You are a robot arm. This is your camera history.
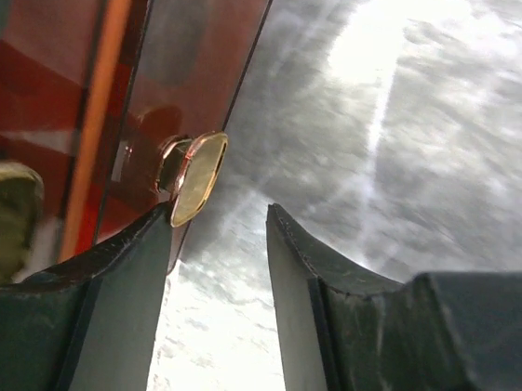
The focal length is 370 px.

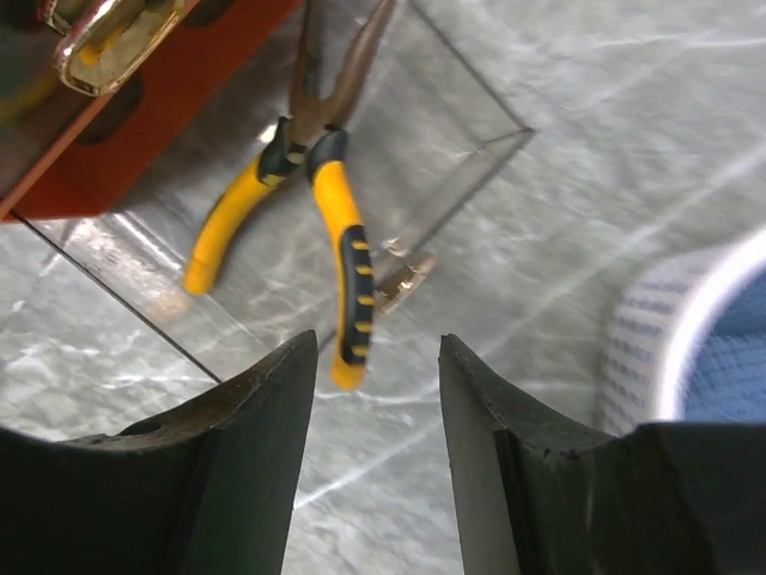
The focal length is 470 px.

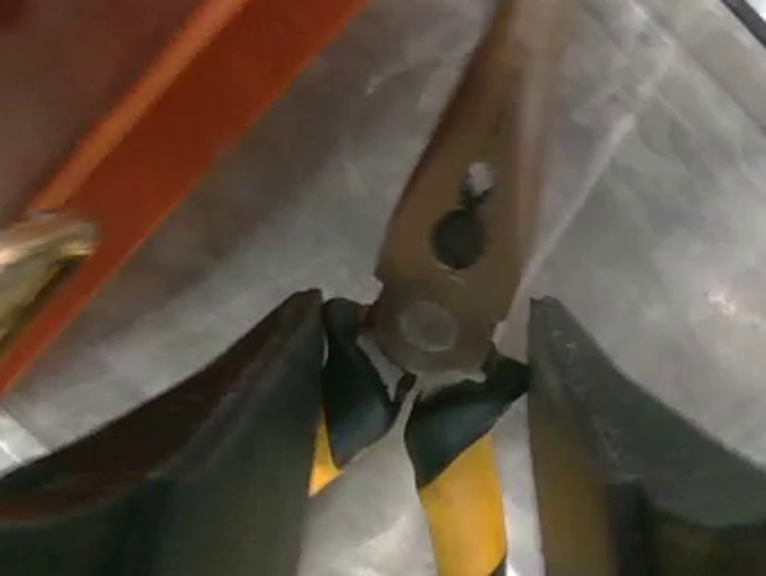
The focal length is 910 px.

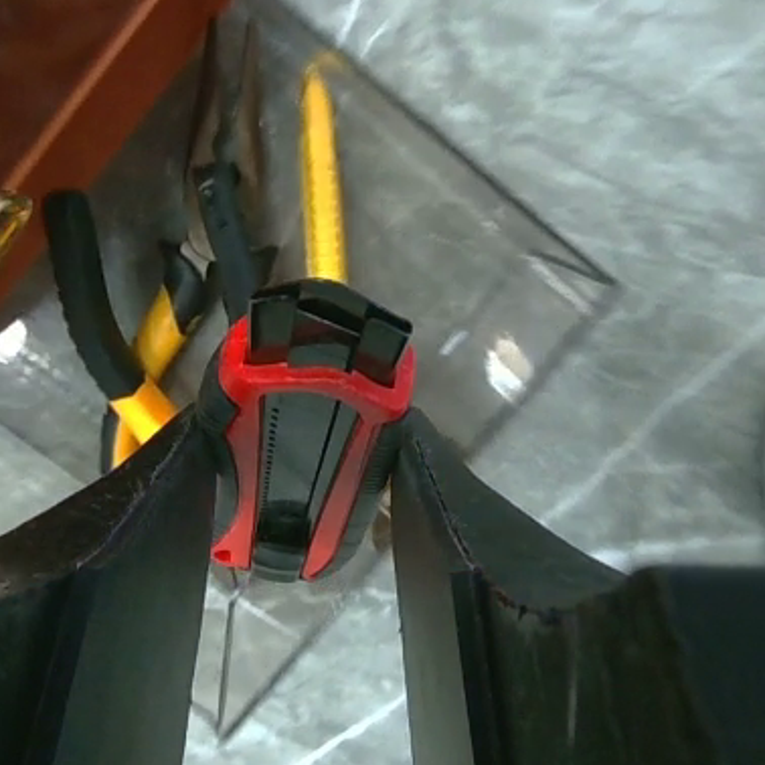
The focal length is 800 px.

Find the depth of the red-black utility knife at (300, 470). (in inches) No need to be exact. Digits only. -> 5
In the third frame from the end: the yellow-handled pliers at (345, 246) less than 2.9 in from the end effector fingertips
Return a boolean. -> True
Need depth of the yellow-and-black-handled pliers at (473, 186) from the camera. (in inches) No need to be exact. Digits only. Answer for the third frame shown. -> 5
